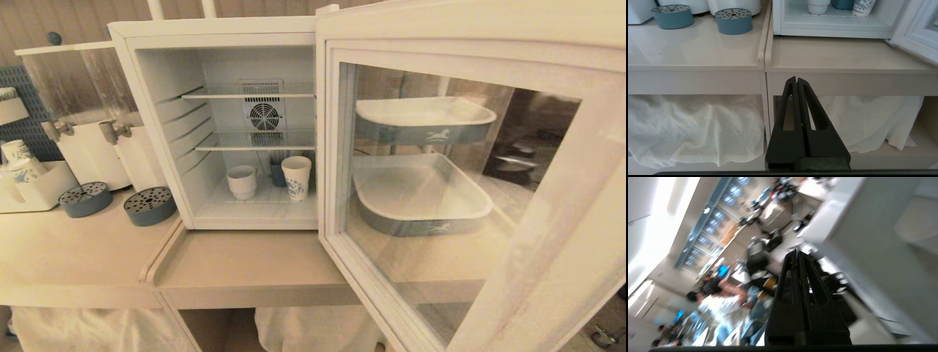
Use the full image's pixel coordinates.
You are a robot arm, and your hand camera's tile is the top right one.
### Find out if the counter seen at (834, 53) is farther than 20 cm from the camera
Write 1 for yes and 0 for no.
1

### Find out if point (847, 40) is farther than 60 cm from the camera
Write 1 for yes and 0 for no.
0

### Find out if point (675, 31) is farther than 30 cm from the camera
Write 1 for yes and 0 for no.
1

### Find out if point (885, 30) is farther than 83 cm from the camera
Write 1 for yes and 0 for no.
0

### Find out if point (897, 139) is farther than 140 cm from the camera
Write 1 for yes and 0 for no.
0

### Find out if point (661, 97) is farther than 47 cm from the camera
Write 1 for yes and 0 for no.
1

